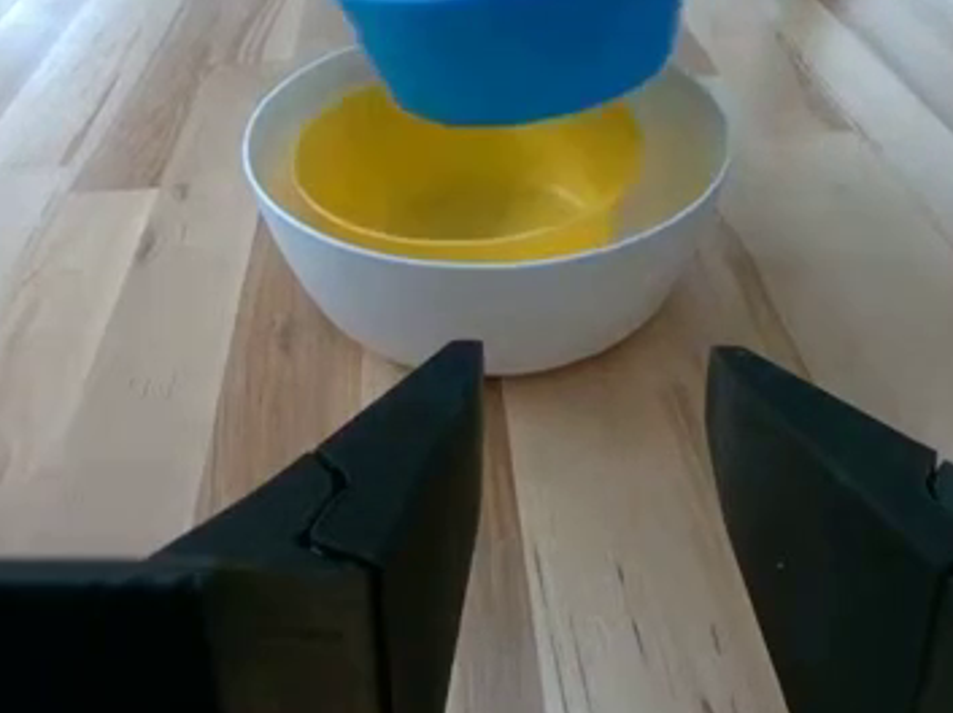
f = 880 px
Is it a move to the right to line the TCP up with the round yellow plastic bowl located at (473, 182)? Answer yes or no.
no

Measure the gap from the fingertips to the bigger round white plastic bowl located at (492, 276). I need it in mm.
134

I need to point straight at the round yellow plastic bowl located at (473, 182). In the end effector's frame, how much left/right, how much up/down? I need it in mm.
left 31 and down 43

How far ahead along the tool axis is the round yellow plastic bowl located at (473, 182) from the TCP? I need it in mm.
251

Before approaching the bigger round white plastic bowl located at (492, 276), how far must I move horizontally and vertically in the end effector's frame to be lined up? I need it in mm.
left 19 and down 35

